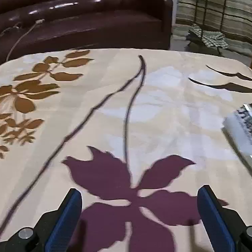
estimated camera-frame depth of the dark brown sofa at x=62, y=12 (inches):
62.6
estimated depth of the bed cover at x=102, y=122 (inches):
8.1
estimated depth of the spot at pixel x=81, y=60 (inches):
14.2
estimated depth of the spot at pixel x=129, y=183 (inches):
6.1
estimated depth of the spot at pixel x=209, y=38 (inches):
66.1
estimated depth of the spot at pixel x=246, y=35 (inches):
68.0
